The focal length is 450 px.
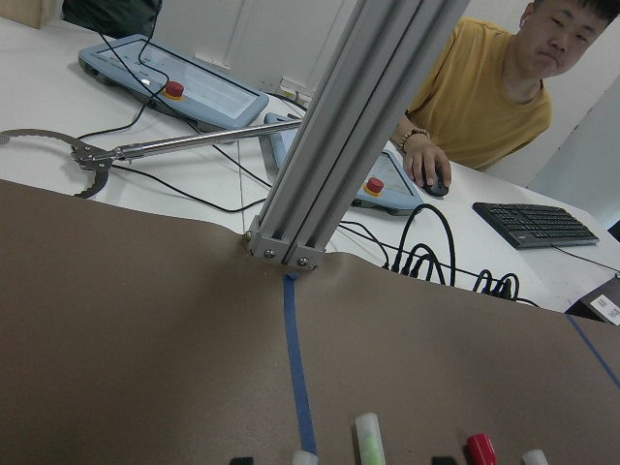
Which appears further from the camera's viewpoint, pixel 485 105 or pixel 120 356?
pixel 485 105

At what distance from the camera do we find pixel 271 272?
39.5 centimetres

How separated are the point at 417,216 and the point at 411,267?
0.217 metres

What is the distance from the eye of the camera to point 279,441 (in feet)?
0.907

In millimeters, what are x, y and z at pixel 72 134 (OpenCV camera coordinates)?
(-325, -137, 614)

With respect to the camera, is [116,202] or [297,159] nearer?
[297,159]

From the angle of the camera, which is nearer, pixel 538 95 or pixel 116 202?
pixel 116 202

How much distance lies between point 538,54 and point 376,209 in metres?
0.661

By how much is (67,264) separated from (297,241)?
0.179 m

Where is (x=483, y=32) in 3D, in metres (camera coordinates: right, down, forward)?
(0.471, -0.548, 1.216)

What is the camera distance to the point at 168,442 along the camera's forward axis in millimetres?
248

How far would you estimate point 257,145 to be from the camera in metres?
0.821

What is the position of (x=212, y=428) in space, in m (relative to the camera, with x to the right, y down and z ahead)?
(-0.057, 0.114, 0.264)

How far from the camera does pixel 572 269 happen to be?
101.2 cm

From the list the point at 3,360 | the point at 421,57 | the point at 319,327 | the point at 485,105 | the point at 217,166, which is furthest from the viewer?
the point at 485,105

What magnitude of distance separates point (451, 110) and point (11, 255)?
47.61 inches

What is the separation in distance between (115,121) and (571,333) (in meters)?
0.693

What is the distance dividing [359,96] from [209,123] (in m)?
0.493

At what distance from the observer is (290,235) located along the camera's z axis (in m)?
0.391

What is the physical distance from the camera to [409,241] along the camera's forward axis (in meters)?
0.787

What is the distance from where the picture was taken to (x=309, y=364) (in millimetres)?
334

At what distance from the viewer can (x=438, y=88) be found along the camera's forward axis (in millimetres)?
1261

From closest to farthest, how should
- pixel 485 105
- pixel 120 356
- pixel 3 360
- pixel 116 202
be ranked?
1. pixel 3 360
2. pixel 120 356
3. pixel 116 202
4. pixel 485 105
